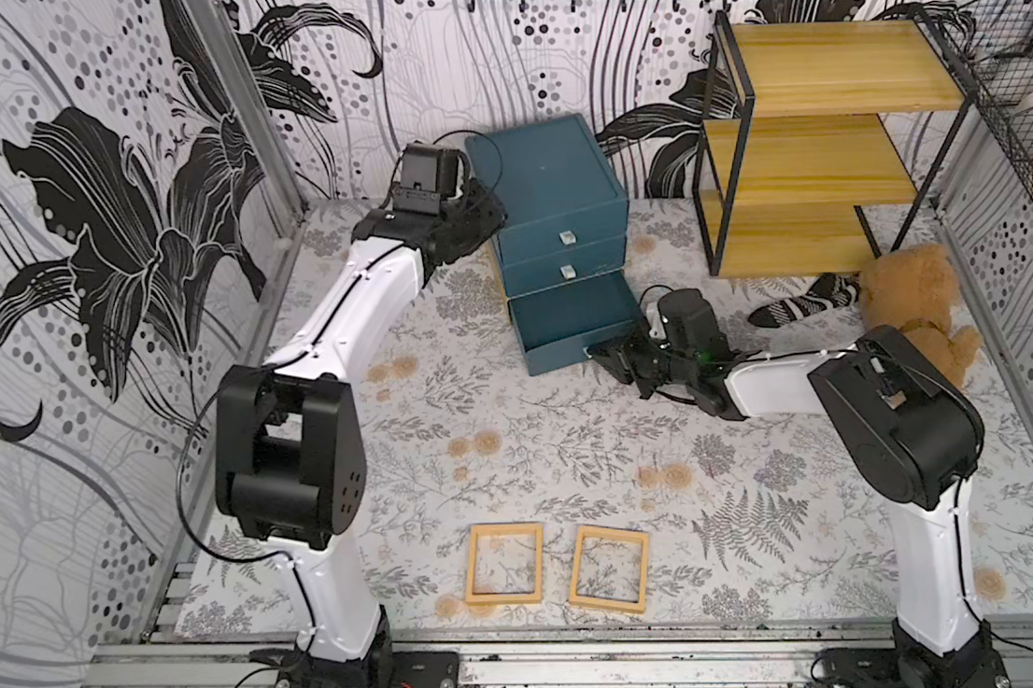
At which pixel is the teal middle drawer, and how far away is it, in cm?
(530, 274), 97.5 cm
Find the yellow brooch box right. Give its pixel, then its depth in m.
(611, 566), 0.840 m
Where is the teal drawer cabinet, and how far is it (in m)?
(559, 210), 0.924 m
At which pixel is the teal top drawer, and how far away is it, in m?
(569, 231), 0.938 m
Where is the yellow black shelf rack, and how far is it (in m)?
(821, 144), 1.082 m
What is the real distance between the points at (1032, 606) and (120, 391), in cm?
111.4
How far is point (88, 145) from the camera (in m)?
0.755
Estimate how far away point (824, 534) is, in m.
0.860
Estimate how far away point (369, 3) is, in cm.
98.1
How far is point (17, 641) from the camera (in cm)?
68.0
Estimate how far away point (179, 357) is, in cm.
93.7
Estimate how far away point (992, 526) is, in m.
0.863
